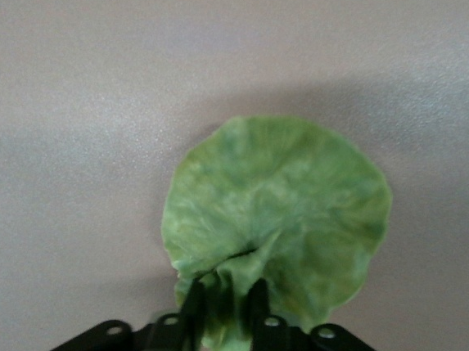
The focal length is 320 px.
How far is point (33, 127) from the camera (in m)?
0.147
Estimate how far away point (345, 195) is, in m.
0.139
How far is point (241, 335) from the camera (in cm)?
13.4
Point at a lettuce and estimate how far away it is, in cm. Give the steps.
Position in the image: (287, 209)
Edge pixels: (175, 289), (368, 159)
Size in pixels = sqrt((368 - 175)^2 + (289 - 159)^2) = 233 px
Real size: about 10.6 cm
Distance from the camera = focal length * real size / size in pixels = 320 * 10.6 / 233 = 14.6 cm
